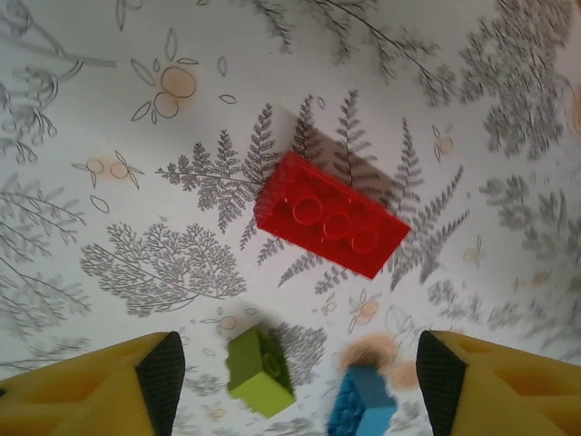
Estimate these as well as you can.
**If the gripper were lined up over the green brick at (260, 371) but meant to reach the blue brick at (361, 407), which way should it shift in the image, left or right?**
right

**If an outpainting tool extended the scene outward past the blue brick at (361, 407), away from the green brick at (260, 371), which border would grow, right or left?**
right

